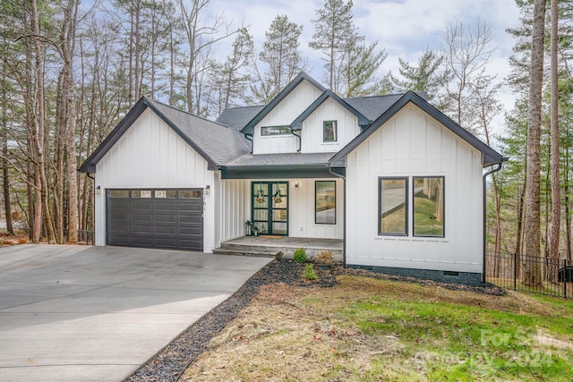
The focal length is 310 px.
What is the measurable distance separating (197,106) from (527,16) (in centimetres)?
1827

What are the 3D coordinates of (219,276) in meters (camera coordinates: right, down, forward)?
(-1.54, 1.98, 7.26)

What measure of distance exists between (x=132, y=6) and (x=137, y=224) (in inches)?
491

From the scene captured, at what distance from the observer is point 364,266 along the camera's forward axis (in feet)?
27.1

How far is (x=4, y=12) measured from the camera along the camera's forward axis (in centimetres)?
1248

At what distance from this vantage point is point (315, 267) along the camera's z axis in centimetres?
889

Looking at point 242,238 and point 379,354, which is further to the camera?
point 242,238

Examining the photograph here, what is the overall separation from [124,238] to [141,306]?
6.68 metres

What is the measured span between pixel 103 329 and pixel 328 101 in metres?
9.34

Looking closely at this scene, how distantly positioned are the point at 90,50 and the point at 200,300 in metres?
16.7

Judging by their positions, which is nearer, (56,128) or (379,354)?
(379,354)

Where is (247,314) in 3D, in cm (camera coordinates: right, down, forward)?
(-62, 198, 504)

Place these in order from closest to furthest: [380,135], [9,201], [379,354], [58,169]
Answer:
[379,354], [380,135], [58,169], [9,201]

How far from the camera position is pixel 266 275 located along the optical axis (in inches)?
305

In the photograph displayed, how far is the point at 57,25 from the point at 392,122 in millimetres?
15959

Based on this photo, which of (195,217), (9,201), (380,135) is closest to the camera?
(380,135)

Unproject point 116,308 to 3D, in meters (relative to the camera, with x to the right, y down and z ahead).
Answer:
(-2.74, 1.90, 5.09)

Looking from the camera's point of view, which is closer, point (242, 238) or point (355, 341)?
point (355, 341)

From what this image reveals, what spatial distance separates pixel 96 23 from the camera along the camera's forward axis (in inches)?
631

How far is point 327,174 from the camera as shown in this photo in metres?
9.39

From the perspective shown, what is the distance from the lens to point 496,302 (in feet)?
20.5

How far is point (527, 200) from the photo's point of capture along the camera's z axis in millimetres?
8336

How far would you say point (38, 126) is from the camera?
12984 millimetres
